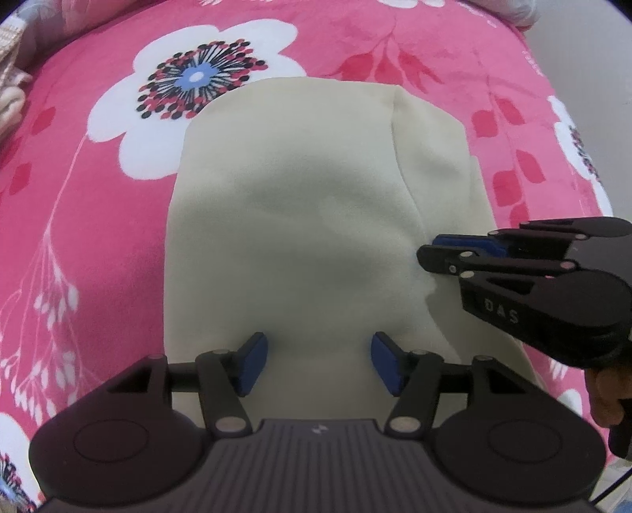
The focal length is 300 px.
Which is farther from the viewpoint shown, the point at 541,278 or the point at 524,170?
the point at 524,170

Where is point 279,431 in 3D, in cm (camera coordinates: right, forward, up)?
(-0.8, 6.2, -3.4)

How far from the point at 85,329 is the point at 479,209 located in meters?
0.320

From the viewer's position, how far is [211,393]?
7.7cm

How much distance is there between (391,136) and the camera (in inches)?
7.80

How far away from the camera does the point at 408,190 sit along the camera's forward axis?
190 mm

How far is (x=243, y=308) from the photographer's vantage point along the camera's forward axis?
17.4 cm

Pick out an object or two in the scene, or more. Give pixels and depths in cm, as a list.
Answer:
- pink floral blanket [78, 236]: 19.5 cm
- cream garment [300, 205]: 17.8 cm

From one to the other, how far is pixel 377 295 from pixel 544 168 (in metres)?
0.281

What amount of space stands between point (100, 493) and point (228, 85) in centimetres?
30.3

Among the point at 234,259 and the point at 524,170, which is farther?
the point at 524,170

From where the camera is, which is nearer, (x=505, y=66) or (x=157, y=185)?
(x=157, y=185)

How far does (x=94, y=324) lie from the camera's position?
0.602ft

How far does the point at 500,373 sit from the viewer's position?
0.083 m

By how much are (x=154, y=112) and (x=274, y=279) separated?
208 mm

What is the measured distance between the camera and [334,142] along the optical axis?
0.183 meters

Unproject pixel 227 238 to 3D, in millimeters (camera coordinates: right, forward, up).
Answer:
(-51, 174, 25)

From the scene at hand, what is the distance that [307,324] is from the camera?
0.178 m
